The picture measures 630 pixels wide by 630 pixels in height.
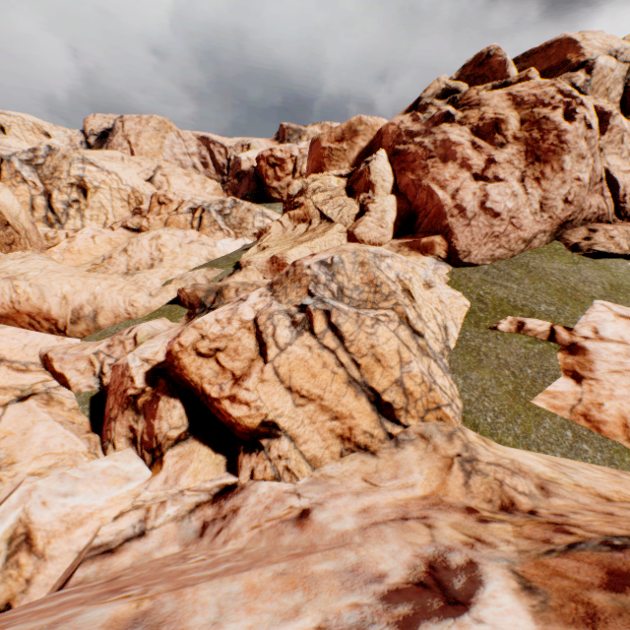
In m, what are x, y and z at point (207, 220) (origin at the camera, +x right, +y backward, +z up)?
(-9.83, -28.72, 8.66)

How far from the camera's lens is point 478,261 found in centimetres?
984

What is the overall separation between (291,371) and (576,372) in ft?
20.4

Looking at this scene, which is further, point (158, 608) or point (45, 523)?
point (45, 523)

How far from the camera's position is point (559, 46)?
13648 millimetres

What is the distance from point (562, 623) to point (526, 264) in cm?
944

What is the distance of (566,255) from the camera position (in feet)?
31.4

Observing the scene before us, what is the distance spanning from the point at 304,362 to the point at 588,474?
4.97 meters

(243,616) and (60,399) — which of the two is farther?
(60,399)

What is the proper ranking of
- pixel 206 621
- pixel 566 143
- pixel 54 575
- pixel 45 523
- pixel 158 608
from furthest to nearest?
pixel 566 143, pixel 45 523, pixel 54 575, pixel 158 608, pixel 206 621

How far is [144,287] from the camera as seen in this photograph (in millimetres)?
11227

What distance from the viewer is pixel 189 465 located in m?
5.88

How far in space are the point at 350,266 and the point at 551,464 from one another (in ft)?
17.0

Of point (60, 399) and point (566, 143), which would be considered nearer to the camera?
point (60, 399)

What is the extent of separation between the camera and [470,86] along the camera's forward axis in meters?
14.8

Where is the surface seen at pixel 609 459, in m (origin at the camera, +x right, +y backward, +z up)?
(5.44, -5.82, -2.66)

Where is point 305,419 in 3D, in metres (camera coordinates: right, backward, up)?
(-0.18, -5.93, -1.97)

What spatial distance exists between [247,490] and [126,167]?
51.6m

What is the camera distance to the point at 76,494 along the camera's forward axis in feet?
16.4

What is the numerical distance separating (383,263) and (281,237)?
6.12 m

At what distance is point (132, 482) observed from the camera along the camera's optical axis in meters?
5.61

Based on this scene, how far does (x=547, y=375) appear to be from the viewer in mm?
7047

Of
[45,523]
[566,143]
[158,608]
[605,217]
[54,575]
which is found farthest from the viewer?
[605,217]
